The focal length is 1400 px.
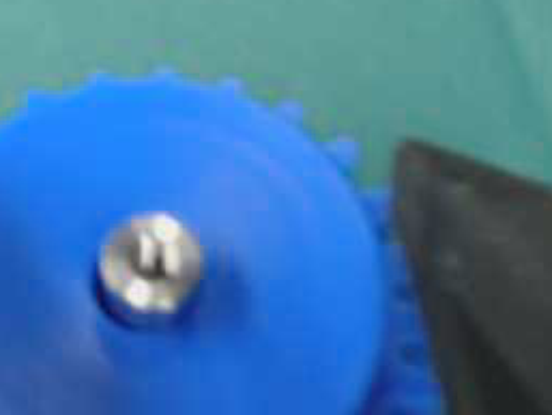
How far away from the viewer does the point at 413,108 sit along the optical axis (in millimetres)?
237

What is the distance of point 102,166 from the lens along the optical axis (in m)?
0.179

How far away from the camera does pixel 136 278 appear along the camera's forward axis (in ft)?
0.540

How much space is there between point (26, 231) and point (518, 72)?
102 millimetres

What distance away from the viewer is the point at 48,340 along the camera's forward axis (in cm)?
16.8

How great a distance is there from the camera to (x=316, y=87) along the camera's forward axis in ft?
0.779

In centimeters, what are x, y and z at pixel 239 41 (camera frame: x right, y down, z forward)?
(-0.6, -2.9, 24.0)

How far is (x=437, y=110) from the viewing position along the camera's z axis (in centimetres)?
23.7

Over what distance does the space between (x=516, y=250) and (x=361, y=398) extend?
0.162 feet

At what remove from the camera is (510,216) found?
0.127 metres

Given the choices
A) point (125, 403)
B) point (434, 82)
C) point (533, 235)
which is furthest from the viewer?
point (434, 82)

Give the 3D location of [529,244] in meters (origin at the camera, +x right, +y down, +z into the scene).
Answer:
(0.022, 0.003, 0.122)

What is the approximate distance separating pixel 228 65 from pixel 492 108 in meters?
0.045

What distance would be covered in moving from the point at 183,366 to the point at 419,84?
0.089 m

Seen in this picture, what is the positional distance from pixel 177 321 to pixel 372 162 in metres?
0.072

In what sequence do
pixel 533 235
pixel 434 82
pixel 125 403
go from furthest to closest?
pixel 434 82
pixel 125 403
pixel 533 235

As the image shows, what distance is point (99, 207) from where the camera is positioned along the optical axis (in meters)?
0.177

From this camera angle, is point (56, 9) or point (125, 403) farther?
point (56, 9)

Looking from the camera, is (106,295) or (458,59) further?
(458,59)

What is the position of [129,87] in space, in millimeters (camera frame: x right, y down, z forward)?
(-19, -16, 185)

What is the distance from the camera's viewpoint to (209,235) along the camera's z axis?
17.6 centimetres

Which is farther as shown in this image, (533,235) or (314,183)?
(314,183)
